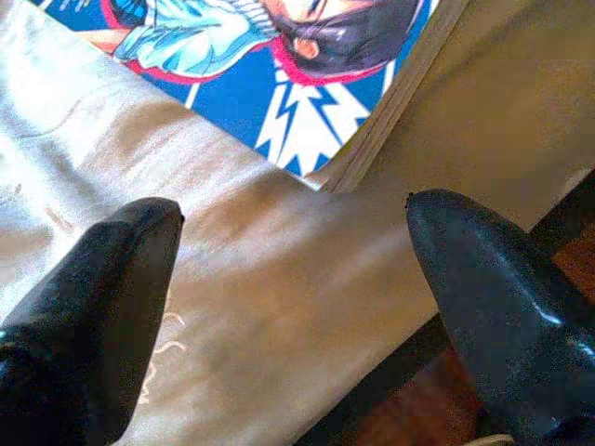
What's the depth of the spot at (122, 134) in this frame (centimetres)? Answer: ~15.4cm
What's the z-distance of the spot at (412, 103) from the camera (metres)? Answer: ~0.115m
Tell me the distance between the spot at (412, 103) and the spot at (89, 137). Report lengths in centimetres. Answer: ~13.5cm
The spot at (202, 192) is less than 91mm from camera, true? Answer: No
